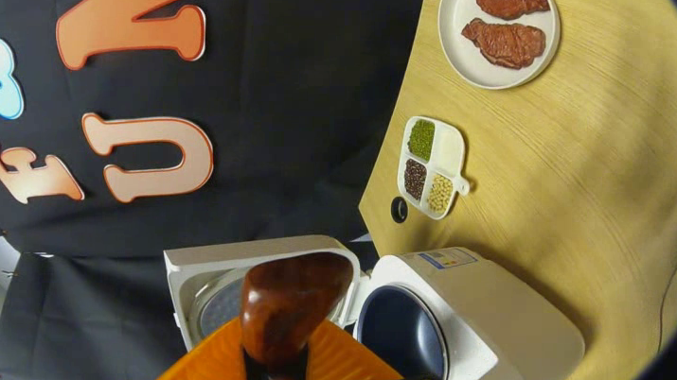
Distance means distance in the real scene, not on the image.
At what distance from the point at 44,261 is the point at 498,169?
5.108 feet

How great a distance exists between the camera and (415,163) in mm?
594

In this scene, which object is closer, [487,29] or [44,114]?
[487,29]

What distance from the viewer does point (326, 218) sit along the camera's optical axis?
1.045 m

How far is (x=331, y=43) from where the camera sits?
59.2cm

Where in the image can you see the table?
(610, 141)

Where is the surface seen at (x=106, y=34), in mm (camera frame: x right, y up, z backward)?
(-440, 356, -395)

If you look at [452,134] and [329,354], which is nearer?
[329,354]

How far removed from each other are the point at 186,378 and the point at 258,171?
29.91 inches

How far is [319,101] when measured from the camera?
0.692 m

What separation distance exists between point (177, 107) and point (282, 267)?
64.7 centimetres

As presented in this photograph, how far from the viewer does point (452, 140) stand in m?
0.498

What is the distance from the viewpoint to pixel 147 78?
51.5 centimetres

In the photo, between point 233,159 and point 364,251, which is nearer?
point 233,159

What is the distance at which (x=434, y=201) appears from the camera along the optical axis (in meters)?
0.547

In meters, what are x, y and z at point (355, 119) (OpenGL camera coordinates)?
(0.048, 0.201, -0.758)

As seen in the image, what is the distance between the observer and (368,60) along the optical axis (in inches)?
25.38

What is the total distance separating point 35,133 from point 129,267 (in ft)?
2.159

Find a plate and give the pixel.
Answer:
(496,23)

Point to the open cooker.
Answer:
(458,330)
